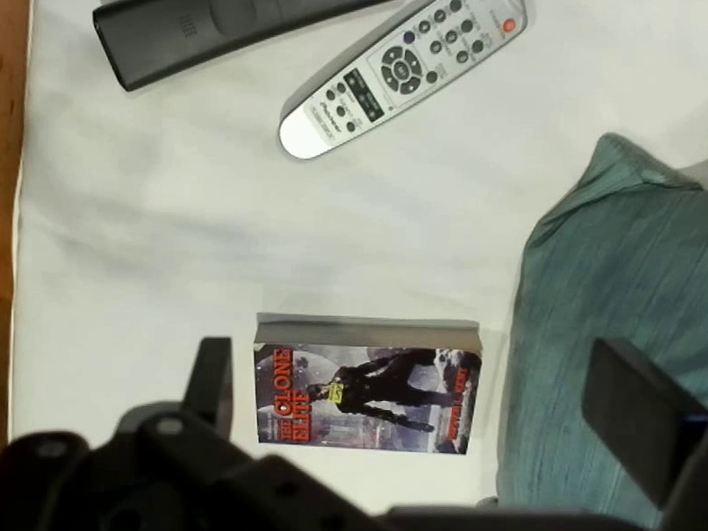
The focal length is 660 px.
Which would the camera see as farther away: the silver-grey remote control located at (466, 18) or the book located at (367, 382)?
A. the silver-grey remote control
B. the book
B. the book

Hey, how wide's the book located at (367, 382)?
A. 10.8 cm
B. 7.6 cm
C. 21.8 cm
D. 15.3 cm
A. 10.8 cm

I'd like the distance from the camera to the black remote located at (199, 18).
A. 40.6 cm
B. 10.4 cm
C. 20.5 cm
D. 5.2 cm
A. 40.6 cm

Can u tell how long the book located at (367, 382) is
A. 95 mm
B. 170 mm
B. 170 mm

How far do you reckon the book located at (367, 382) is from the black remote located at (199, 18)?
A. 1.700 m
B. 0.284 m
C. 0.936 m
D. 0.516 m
B. 0.284 m

